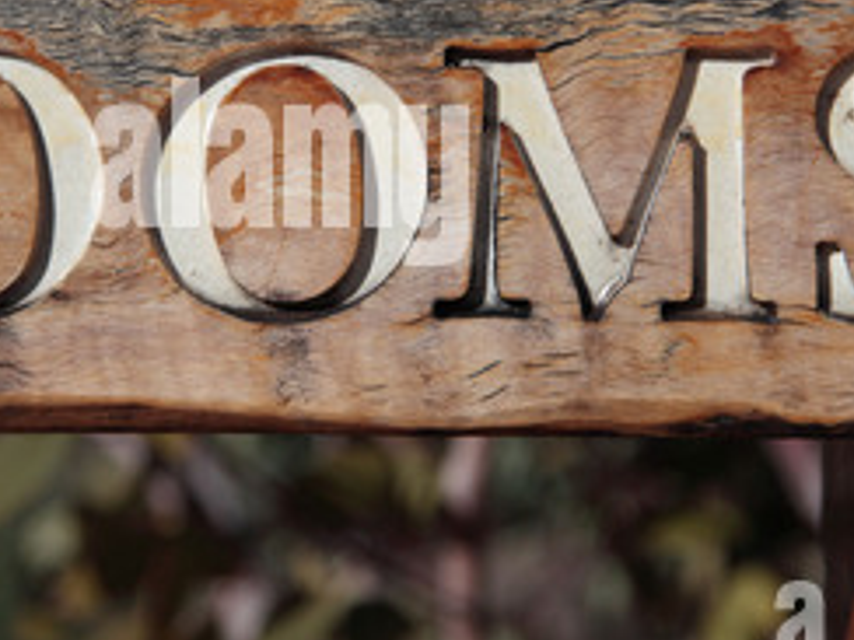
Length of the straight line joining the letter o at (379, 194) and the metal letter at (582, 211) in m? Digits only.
0.052
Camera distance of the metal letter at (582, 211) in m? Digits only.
0.662
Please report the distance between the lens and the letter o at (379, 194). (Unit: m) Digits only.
0.665
